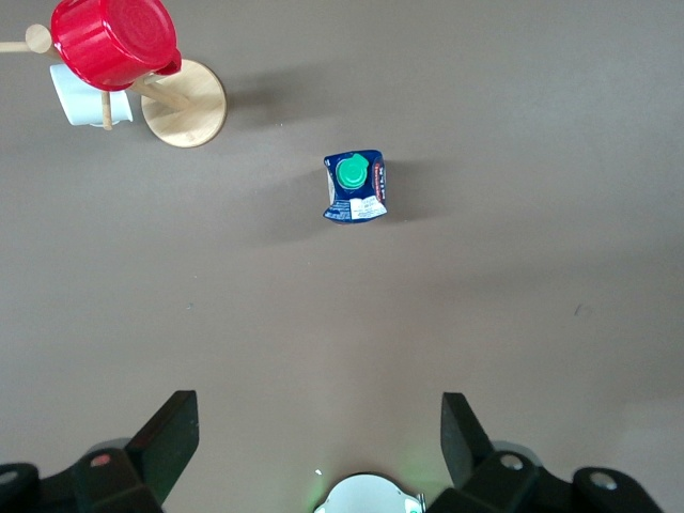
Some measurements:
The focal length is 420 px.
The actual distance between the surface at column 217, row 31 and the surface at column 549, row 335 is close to 690 millimeters.
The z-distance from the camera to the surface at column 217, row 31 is 595 millimeters.
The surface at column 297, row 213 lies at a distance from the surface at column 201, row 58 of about 265 millimeters.
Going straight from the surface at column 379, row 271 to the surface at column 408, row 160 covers 176 millimeters.
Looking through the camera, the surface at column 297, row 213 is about 642 millimeters away.
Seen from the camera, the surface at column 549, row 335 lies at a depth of 666 millimeters.
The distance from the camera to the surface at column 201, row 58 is 603 millimeters.
